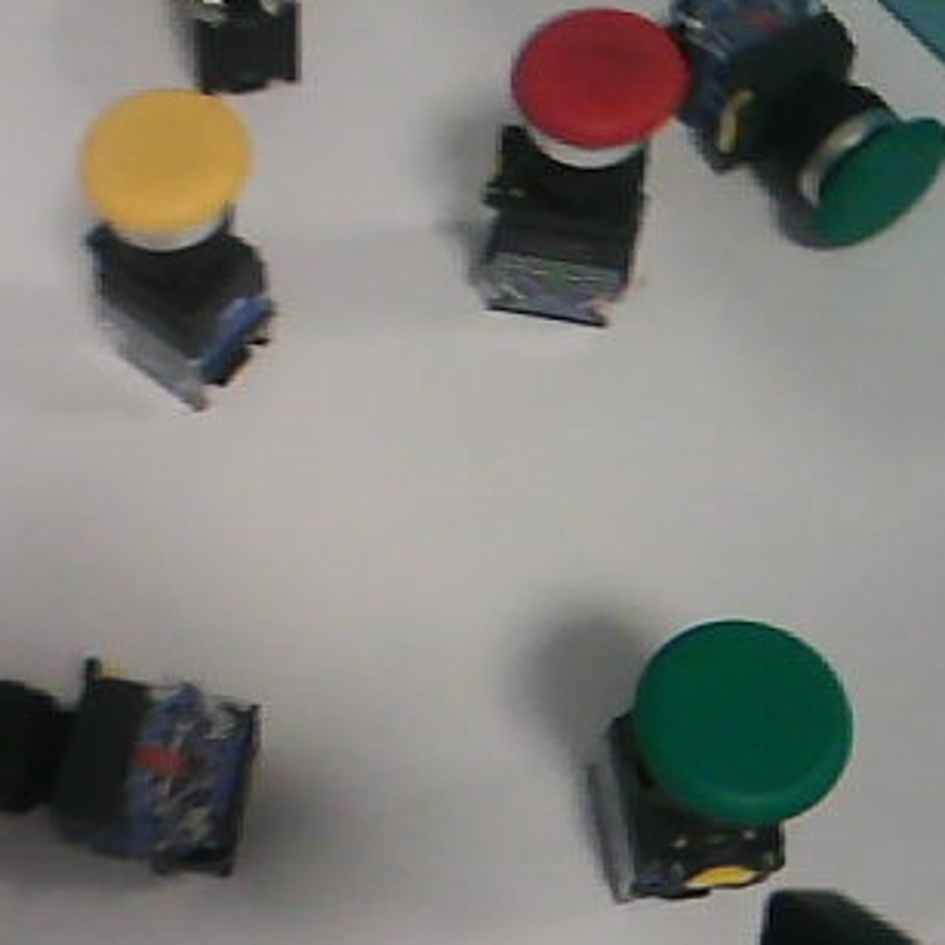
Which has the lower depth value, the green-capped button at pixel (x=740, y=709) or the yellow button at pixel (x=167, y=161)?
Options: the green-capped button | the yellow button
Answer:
the green-capped button
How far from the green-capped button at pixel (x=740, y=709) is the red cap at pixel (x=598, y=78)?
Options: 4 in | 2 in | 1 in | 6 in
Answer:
6 in
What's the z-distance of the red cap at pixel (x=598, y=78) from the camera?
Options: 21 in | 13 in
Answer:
13 in
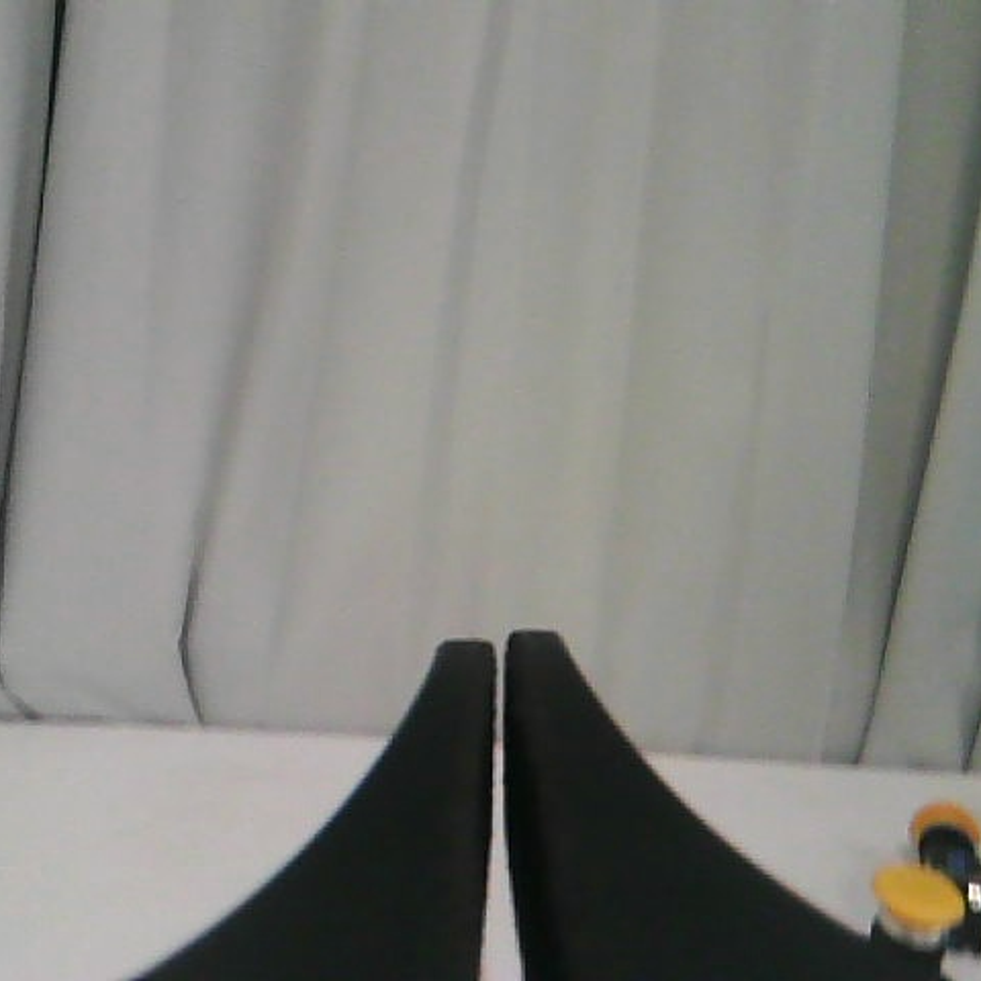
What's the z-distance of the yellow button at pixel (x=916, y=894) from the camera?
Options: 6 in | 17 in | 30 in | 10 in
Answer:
17 in
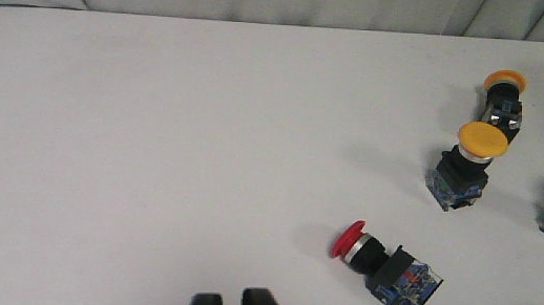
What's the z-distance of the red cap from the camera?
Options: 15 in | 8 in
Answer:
15 in
